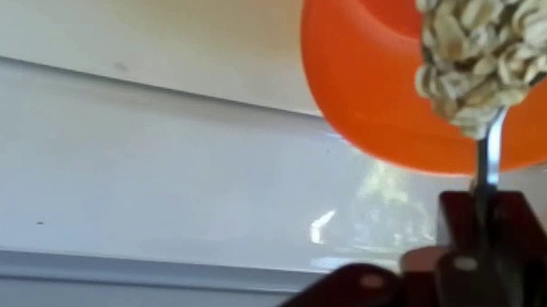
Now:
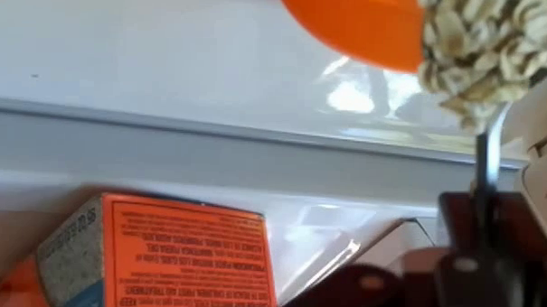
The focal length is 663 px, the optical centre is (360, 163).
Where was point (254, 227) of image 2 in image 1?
out of view
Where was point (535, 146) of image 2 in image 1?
hidden
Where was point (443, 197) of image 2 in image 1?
on the gripper
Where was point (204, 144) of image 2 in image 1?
[202, 299]
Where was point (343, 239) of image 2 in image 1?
out of view
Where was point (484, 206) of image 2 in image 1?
on the gripper
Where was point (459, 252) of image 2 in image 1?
on the gripper
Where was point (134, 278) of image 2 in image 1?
out of view
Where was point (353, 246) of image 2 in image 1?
out of view
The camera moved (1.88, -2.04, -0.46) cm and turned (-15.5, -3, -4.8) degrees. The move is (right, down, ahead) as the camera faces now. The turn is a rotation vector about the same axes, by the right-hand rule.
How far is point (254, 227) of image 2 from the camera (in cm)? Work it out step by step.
Match in image 1: out of view, so can't triangulate
Depth ≈ 37.6 cm
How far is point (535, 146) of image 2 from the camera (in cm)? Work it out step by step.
Match in image 1: hidden, so can't triangulate
Depth ≈ 34.3 cm
